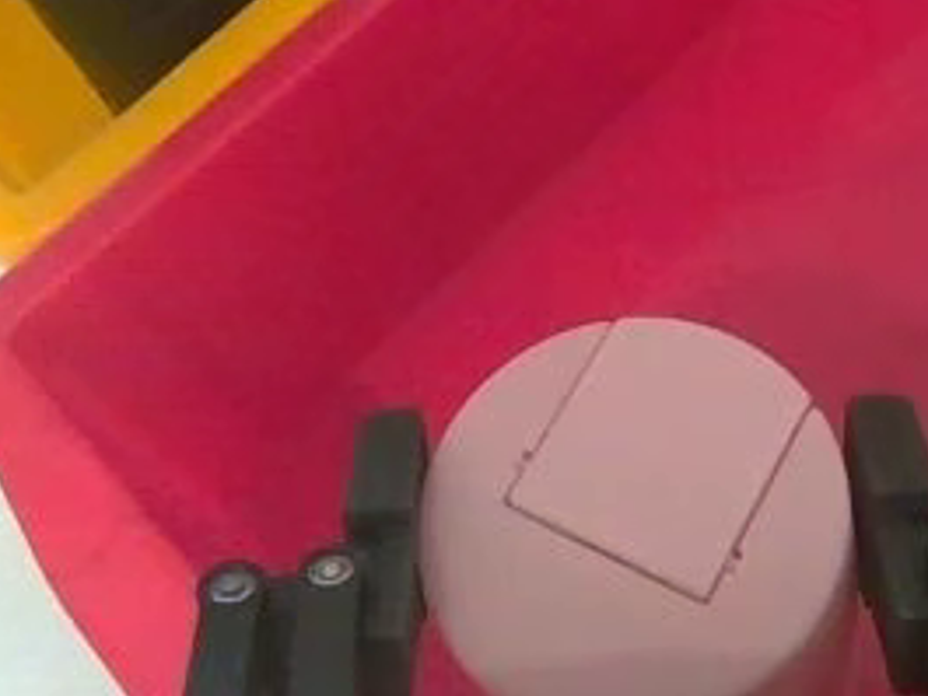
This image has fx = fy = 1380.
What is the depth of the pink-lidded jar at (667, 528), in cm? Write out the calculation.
Real size ~ 4.8 cm
Opposite edges: (425, 528), (852, 528)
Size in the image = 852 - 425 = 427 px
Depth = focal length * real size / size in the image = 1380 * 4.8 / 427 = 15.5 cm
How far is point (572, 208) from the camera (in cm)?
28.0
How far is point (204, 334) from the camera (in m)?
0.238
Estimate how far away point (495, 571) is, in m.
0.153
